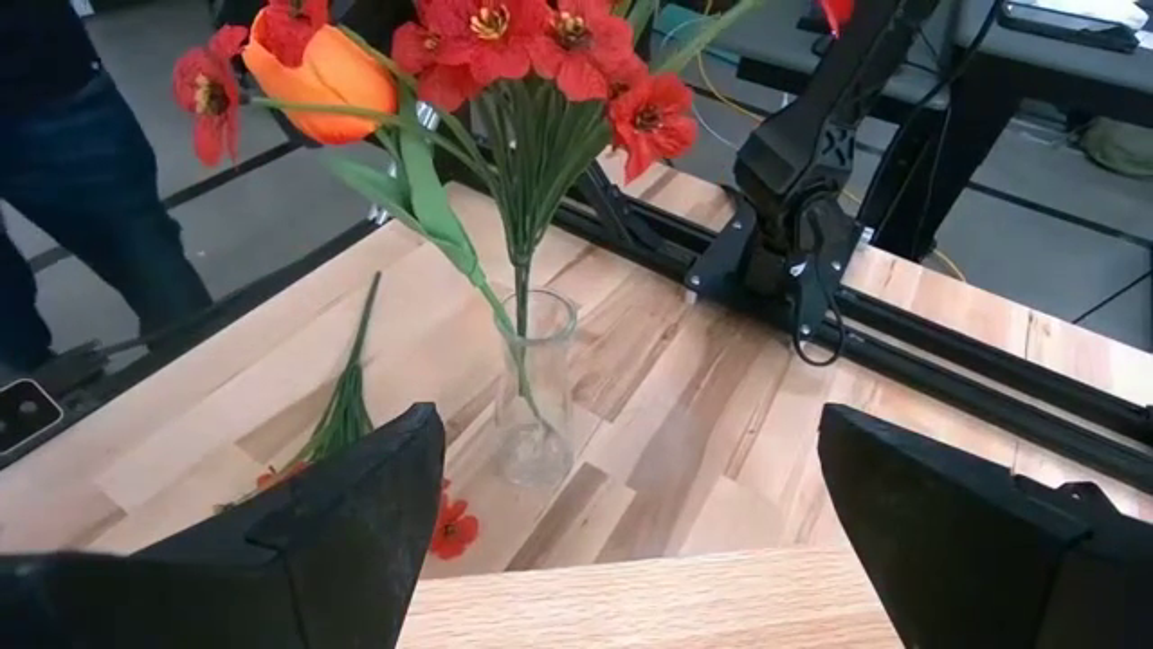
If this photo were flipped horizontally, which side would the red bloom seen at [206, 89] be on, right or left?
[a] right
[b] left
Answer:
[a] right
Switching this landscape shot to portrait by rotating it 90 degrees to the right, is the vase below or above the red bloom?
[a] above
[b] below
Answer:
[b] below
